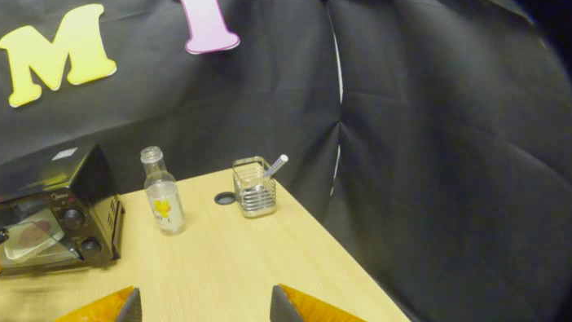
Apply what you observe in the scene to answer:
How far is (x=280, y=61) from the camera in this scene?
824 millimetres

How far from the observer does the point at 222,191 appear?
0.633m

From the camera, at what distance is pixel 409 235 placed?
789 mm

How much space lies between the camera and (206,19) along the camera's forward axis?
2.198ft

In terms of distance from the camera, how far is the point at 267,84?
0.828 m

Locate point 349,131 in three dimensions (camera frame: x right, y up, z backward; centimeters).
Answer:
(25.1, 12.8, -97.9)

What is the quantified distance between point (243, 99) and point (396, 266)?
33.37 inches

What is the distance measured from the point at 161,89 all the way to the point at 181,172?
0.307m

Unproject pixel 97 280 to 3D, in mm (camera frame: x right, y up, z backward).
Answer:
(-309, -234, -313)

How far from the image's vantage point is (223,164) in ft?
2.758

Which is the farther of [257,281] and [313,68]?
[313,68]

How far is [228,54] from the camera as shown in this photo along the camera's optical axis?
73.8cm

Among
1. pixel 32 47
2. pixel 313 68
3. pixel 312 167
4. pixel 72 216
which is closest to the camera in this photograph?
pixel 72 216

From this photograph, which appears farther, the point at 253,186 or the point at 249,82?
the point at 249,82

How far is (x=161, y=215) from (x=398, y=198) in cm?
73.6

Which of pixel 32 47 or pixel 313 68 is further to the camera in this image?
pixel 313 68

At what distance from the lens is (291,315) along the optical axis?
0.337 feet

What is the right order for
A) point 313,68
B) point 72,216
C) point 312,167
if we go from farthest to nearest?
point 312,167
point 313,68
point 72,216

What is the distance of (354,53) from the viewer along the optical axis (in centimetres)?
83.9

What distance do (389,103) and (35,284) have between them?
1061 mm

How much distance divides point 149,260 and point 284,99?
69.9 centimetres

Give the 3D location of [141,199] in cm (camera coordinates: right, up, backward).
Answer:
(-36.7, -10.9, -58.7)

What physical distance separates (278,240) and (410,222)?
1.808 feet
